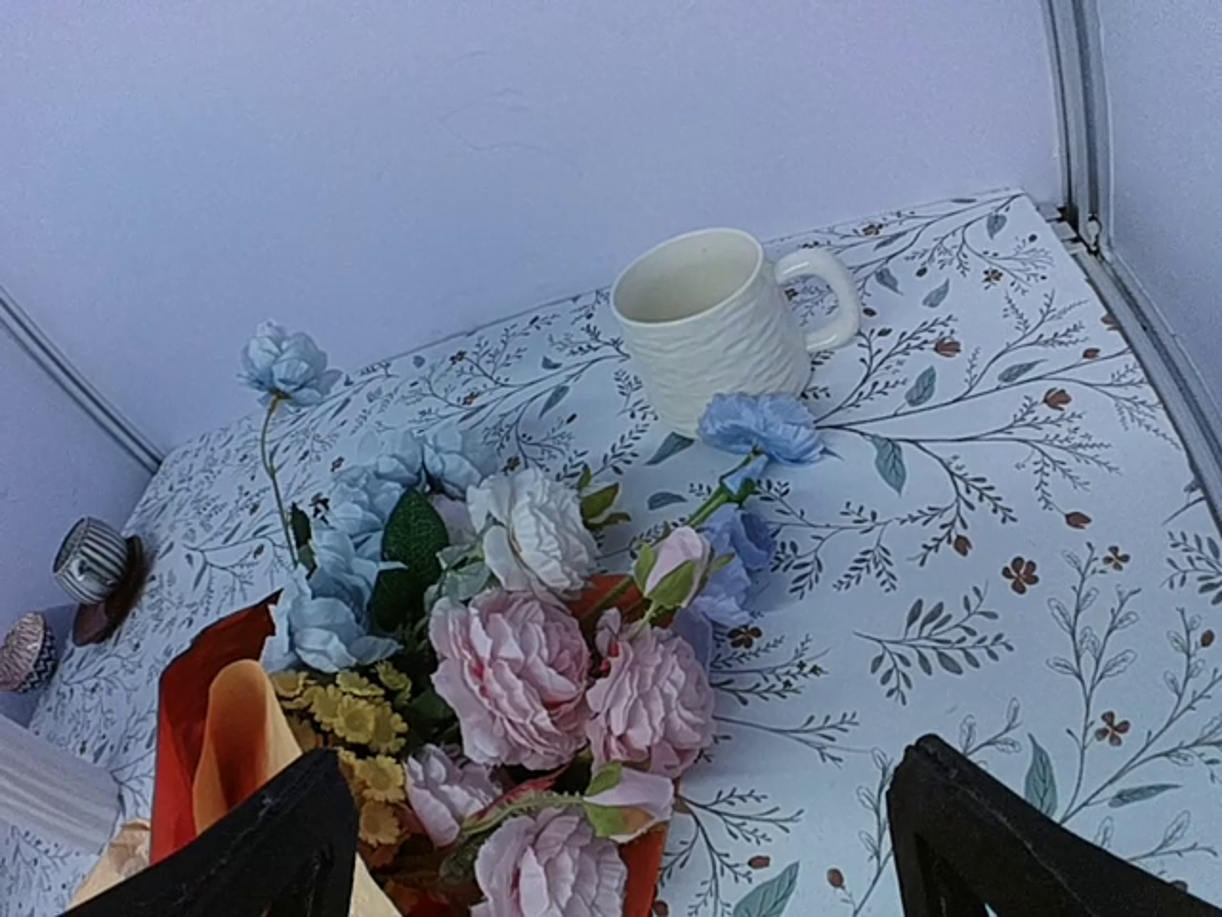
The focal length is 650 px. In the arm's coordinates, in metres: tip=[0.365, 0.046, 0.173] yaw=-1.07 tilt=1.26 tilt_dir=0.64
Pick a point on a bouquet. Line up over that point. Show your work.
Bouquet: at (506, 692)
Where the gripper would land: (805, 883)
Error right in the picture ≈ -0.086 m
Error up in the picture ≈ 0.070 m
Picture right, in the arm's axes = (cos(yaw), sin(yaw)) = (cos(-1.07), sin(-1.07)) = (0.480, -0.877)
Picture up, in the arm's axes = (-sin(yaw), cos(yaw)) = (0.877, 0.480)
Move = error right × picture right + error up × picture up = -0.086 × (0.480, -0.877) + 0.070 × (0.877, 0.480) = (0.020, 0.109) m
Goal = tip + move = (0.365, 0.046) + (0.020, 0.109) = (0.385, 0.155) m
Length of the move = √(0.020² + 0.109²) = 0.111 m
Lined up before moving (within 0.02 m)? 0.111 ≥ 0.02, so no
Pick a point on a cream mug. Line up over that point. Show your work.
Cream mug: at (711, 325)
Where the gripper would land: (805, 883)
Error right in the picture ≈ 0.014 m (measured parallel to the ground, though from here the point appears left of the landing spot)
Error up in the picture ≈ 0.235 m
Picture right, in the arm's axes = (cos(yaw), sin(yaw)) = (cos(-1.07), sin(-1.07)) = (0.480, -0.877)
Picture up, in the arm's axes = (-sin(yaw), cos(yaw)) = (0.877, 0.480)
Move = error right × picture right + error up × picture up = 0.014 × (0.480, -0.877) + 0.235 × (0.877, 0.480) = (0.213, 0.101) m
Goal = tip + move = (0.365, 0.046) + (0.213, 0.101) = (0.578, 0.147) m
Length of the move = √(0.213² + 0.101²) = 0.236 m
Lined up before moving (within 0.02 m)? 0.236 ≥ 0.02, so no
